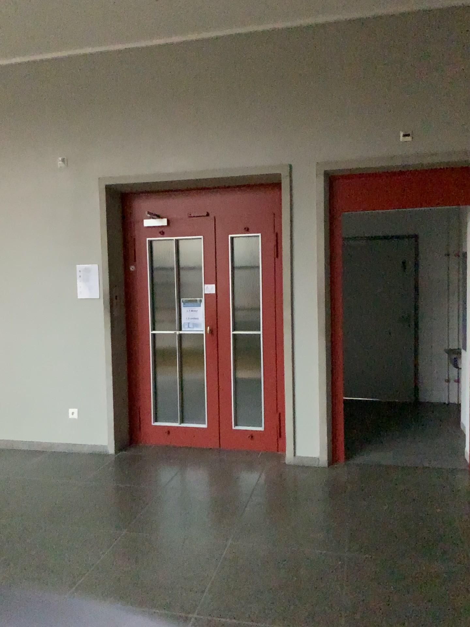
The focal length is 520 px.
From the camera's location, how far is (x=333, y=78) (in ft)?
13.4

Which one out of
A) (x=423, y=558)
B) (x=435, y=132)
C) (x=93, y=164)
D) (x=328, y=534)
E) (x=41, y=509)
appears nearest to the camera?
(x=423, y=558)

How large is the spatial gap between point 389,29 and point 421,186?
1.22 m

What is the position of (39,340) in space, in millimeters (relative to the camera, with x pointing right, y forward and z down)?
(-1814, 4832, 315)

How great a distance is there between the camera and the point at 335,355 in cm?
431

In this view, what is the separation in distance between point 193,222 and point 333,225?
127cm

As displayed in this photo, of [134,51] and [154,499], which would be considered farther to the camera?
[134,51]

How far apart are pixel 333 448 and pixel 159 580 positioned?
203cm

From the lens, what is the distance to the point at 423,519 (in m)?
3.25

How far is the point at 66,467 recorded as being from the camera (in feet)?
14.0

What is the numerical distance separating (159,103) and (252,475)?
318cm

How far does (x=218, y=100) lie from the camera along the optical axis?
4.33 meters

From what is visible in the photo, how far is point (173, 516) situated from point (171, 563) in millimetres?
535

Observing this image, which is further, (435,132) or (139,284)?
(139,284)

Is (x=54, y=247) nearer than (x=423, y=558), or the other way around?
(x=423, y=558)

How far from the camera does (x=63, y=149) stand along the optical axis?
466 centimetres

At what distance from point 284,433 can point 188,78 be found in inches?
124

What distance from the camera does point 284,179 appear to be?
4.27 meters

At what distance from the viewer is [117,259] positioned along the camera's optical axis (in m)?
4.84

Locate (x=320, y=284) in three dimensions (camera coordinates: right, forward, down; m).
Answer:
(0.70, 4.20, -0.18)

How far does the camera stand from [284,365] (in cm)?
455

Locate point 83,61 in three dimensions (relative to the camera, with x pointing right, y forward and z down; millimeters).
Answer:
(-1324, 4559, -2154)

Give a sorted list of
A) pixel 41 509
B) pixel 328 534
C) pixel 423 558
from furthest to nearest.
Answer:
pixel 41 509 > pixel 328 534 > pixel 423 558
